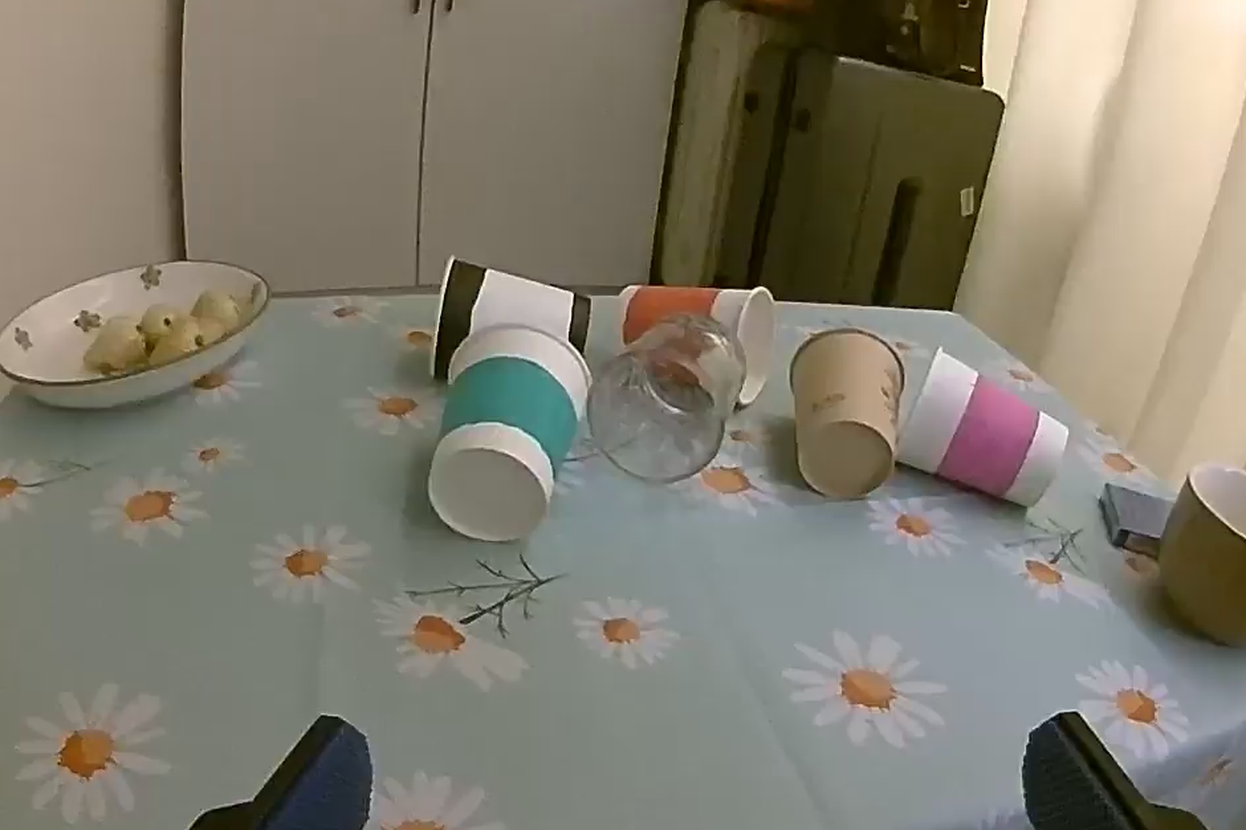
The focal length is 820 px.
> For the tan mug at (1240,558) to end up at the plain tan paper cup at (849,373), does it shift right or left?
left
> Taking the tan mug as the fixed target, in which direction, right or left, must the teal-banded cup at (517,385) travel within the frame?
right
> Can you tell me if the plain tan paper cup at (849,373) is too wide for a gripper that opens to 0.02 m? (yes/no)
yes
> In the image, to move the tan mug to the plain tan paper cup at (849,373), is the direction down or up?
up
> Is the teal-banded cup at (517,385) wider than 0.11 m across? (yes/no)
no
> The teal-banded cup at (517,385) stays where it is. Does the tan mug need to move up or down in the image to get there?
up
